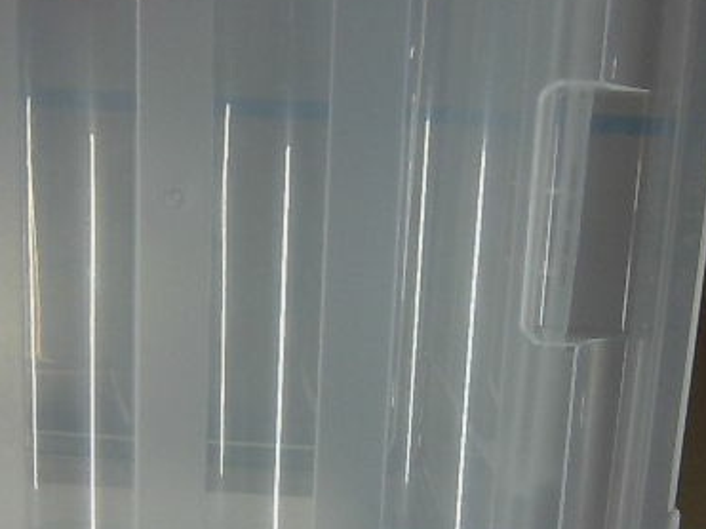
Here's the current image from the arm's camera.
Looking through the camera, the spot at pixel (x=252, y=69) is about 43.0cm away.
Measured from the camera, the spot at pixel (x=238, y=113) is 43.4cm away.
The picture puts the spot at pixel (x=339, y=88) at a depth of 43.4cm.
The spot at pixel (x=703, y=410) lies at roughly 48.6cm from the camera.
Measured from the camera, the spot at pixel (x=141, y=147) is 43.8cm away.
